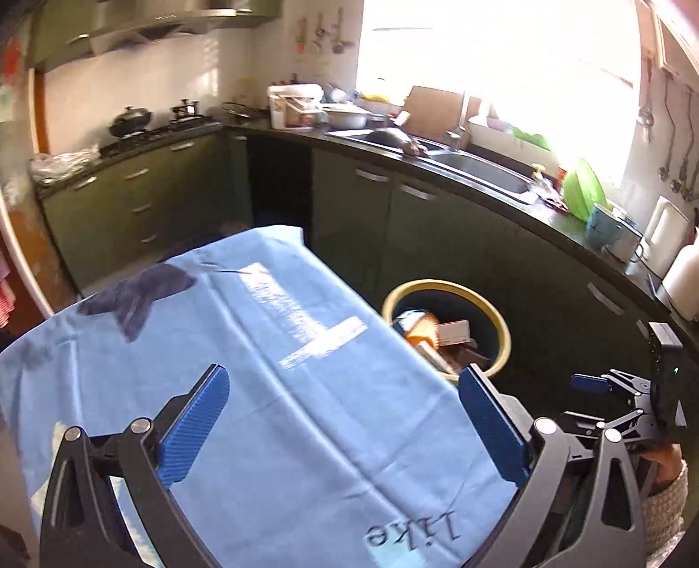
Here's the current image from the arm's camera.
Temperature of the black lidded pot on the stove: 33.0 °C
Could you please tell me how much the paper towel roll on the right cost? I'm sorry, but the price of the roll can't be told from this photo.
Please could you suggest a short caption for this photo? Gripper's view of a sunlit kitchen
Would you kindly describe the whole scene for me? This is a kitchen with dark green cabinets and a dark counter running along two walls, with a stove on the left and a sink beneath a bright window. A table covered with a blue cloth fills the foreground, and a round bin with a yellow rim stands beside it. Dark gripper jaws with blue pads reach in from the bottom edge, and a hand is partly visible near another device on the right.
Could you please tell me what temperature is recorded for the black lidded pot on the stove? The black lidded pot is recorded at 33.0 °C.
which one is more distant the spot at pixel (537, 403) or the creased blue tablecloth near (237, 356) spot at pixel (537, 403)
